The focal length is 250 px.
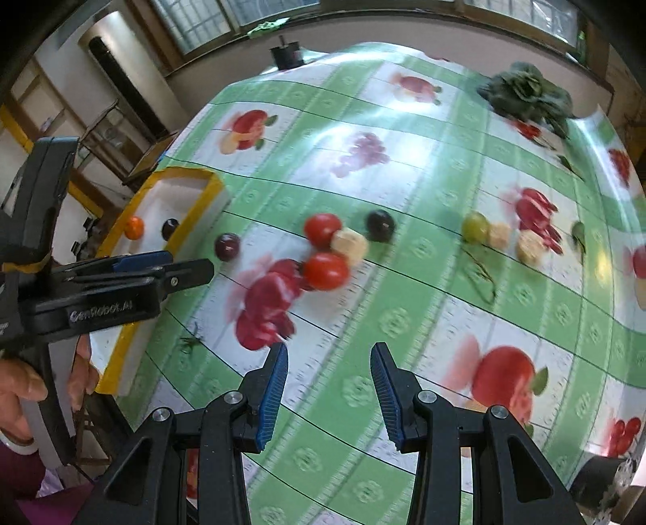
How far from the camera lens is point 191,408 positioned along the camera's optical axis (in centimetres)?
19.1

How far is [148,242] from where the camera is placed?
29.3 cm

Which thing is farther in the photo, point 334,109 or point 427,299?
point 334,109

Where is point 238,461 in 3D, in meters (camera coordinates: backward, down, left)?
(-0.051, 0.046, 0.023)

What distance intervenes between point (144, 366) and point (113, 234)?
0.228 meters

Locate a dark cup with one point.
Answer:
(286, 57)

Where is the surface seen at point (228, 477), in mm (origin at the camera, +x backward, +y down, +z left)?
(-44, 46, 23)

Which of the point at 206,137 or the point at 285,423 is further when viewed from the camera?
the point at 206,137

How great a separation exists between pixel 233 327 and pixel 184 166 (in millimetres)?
303

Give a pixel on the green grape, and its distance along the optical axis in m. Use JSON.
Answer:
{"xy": [475, 227], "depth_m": 0.175}

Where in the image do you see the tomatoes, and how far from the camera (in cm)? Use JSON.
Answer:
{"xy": [326, 269], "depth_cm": 18.6}

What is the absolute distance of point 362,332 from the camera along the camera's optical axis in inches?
7.36

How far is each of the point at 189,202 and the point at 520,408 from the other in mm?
436

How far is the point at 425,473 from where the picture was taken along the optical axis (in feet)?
0.148

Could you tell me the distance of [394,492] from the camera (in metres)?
0.132

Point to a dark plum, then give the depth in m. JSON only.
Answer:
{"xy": [227, 246], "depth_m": 0.229}

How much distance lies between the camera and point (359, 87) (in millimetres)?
303

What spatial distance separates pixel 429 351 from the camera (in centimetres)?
16.9

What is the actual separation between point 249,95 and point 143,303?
0.410 meters

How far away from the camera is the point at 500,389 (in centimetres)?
14.3

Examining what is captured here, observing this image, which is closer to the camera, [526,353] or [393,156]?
[526,353]
